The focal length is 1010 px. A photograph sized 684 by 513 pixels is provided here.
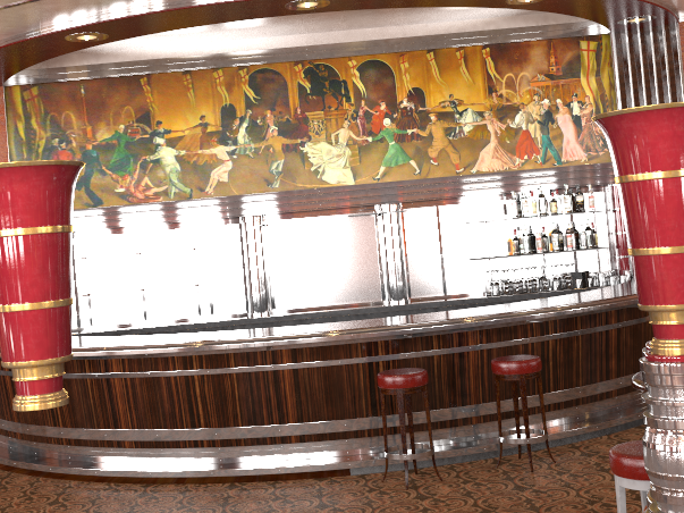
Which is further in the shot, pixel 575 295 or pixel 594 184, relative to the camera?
pixel 594 184

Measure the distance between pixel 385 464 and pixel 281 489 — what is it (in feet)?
2.56

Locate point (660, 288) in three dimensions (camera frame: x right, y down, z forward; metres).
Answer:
(0.96, 0.10, 3.08)

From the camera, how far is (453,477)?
276 inches

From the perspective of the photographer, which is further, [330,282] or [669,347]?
[330,282]

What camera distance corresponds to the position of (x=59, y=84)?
1020cm

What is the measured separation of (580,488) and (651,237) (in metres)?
3.76

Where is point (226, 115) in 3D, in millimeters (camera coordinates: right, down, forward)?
(-1191, -1453, 10259)

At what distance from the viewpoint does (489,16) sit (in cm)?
1020

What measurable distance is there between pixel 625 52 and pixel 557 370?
398 centimetres

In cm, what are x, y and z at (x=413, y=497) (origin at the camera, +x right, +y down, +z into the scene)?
(46, 155, 657)

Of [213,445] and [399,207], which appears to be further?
[399,207]

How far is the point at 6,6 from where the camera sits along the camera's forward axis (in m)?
7.19

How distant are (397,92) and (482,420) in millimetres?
3987

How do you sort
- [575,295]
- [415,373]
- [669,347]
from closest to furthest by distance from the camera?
[669,347], [415,373], [575,295]

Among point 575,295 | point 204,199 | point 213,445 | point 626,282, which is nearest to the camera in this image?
point 213,445

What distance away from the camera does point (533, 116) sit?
10363 millimetres

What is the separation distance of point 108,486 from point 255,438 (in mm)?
1184

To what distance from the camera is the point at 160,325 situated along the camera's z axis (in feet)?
33.3

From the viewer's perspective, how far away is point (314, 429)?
24.4 ft

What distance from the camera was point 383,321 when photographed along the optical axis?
24.9ft

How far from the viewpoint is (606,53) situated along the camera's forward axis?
1038 centimetres

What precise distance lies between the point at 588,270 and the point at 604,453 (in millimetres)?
3579
